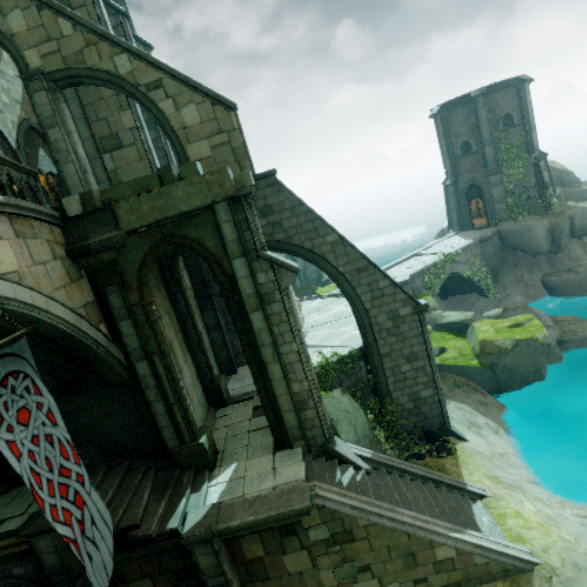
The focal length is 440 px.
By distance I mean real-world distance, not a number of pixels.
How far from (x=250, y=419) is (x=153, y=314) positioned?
5.39 m

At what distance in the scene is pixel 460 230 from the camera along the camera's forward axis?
119 feet

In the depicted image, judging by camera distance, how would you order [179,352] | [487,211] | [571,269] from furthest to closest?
[487,211]
[571,269]
[179,352]

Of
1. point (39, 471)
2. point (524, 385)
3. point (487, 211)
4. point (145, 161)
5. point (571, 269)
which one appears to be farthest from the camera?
point (487, 211)

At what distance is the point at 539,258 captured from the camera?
3264 centimetres

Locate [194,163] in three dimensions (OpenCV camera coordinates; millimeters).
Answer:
(-2415, -3141, 10638)

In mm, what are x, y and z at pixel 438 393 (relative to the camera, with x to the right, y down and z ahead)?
(5312, 3709, 16543)

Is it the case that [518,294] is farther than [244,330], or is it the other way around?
[518,294]

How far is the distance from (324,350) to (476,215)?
27484 millimetres

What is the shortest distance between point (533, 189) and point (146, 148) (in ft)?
93.7

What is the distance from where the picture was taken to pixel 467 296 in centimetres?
3352

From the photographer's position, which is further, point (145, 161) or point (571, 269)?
point (571, 269)

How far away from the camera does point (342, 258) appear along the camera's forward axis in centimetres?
1543

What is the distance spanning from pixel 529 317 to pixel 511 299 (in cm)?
1065

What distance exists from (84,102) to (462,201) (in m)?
28.2

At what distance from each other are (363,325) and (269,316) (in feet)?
18.0

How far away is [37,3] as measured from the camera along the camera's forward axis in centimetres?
1333

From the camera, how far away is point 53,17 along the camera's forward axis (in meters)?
13.5

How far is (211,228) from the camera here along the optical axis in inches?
437

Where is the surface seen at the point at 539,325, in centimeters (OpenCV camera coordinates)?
(1118, 151, 2089)

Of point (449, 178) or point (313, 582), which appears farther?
point (449, 178)

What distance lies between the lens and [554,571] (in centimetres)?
1096

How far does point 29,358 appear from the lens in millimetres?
7932
